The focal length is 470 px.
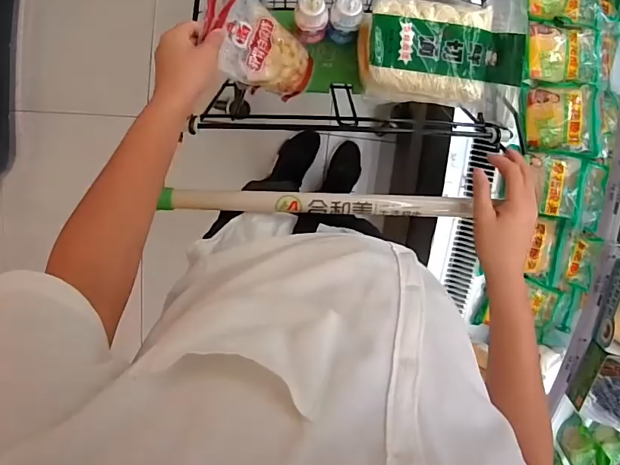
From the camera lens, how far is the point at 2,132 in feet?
4.895

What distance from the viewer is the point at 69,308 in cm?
29.9

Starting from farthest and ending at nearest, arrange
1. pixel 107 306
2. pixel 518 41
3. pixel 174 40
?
pixel 518 41
pixel 174 40
pixel 107 306

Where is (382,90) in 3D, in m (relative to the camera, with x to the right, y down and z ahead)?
(0.117, -0.217, 0.703)

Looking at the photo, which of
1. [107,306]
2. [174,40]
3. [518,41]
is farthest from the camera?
[518,41]

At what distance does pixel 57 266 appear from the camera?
0.392 metres

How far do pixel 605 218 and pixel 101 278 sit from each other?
860 mm

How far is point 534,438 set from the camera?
45.7 cm

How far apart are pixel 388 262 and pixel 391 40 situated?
1.206 ft

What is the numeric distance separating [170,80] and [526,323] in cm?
51.2

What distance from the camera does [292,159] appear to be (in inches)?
60.32

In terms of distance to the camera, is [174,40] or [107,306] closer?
[107,306]

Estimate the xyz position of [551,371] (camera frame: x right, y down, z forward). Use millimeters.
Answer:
(609, 345, 1021)

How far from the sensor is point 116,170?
44.7 cm

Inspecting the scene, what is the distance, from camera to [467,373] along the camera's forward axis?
1.179 ft

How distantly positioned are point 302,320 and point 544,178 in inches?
35.53

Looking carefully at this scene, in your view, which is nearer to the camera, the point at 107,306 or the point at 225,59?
the point at 107,306

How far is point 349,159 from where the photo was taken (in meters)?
1.524

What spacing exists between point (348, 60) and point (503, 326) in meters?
0.509

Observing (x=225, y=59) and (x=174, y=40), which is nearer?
(x=174, y=40)

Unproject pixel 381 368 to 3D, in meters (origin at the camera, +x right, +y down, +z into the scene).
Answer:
(0.051, 0.094, 0.315)

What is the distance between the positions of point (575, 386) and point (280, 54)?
0.841 metres

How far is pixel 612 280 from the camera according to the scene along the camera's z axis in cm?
75.1
